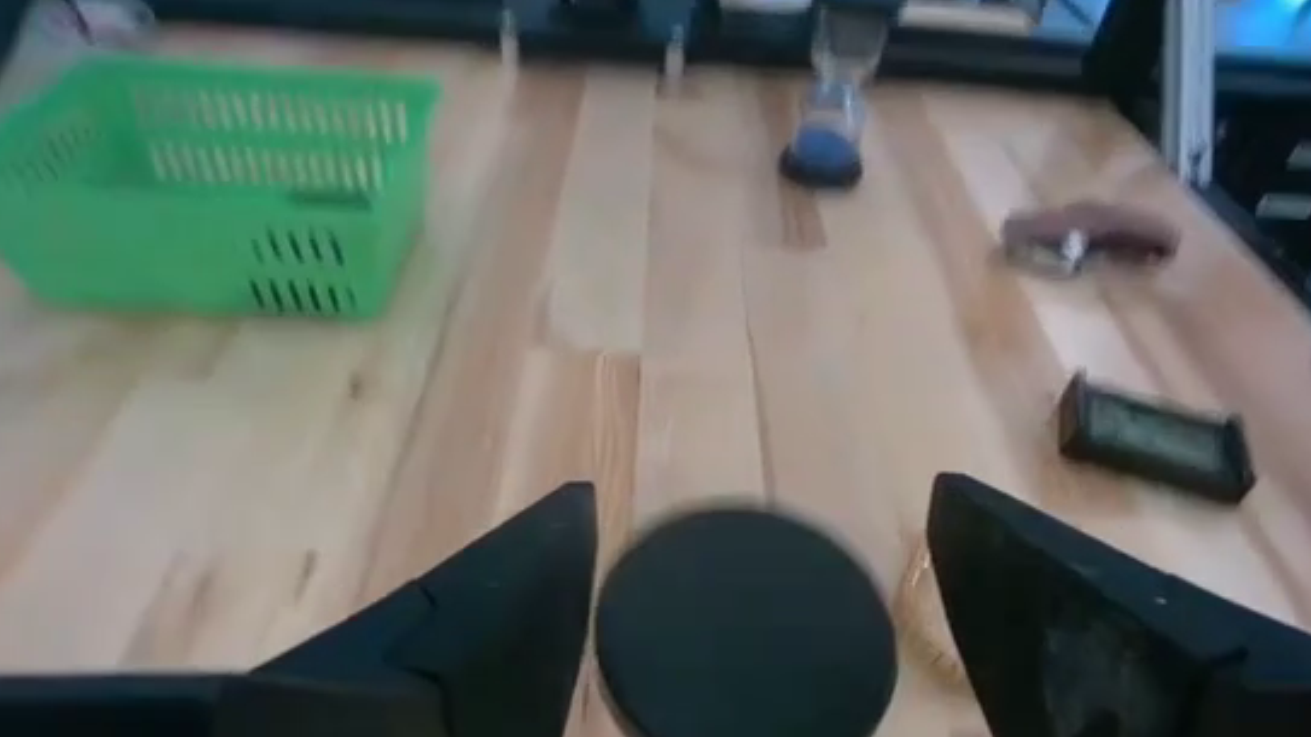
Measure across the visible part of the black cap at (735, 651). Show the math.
Real span ≈ 4.5 cm
Edges: (597, 651), (896, 651)
Apparent span = 896 - 597 = 299 px
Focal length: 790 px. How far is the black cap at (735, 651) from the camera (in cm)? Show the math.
Distance = focal length * real span / apparent span = 790 * 4.5 / 299 = 11.9 cm
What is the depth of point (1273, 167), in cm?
57.3
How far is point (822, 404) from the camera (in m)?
0.298
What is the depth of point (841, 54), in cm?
37.6
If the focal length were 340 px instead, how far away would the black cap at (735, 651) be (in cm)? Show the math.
Distance = focal length * real span / apparent span = 340 * 4.5 / 299 = 5.1 cm
